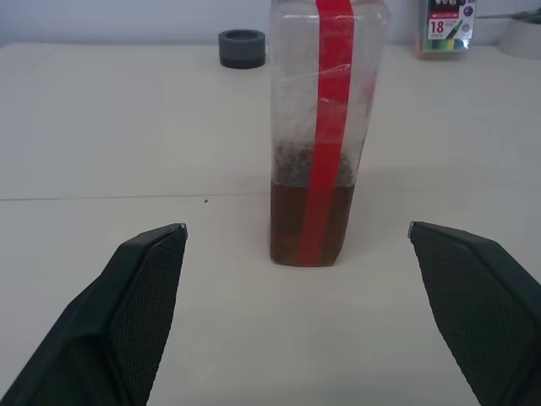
Depth to the drink @ (x=308, y=223), please. (Unit: cm)
The distance between the camera and the drink @ (x=308, y=223) comes out to 17.2cm.
Depth of point (x=300, y=257) from the viewer? (Unit: cm)
The scene depth at point (x=300, y=257) is 18.6cm.
I'd like the distance from the camera to point (x=304, y=138). (Unit: cm)
Measured from the camera, point (x=304, y=138) is 14.6cm away.
Could you check which is nearer to the camera, point (x=275, y=95) or point (x=306, y=277)?
From the camera's viewpoint, the closer of point (x=275, y=95) and point (x=306, y=277) is point (x=275, y=95).
Say the depth of point (x=418, y=224). (Unit: cm)
The scene depth at point (x=418, y=224) is 9.7cm.
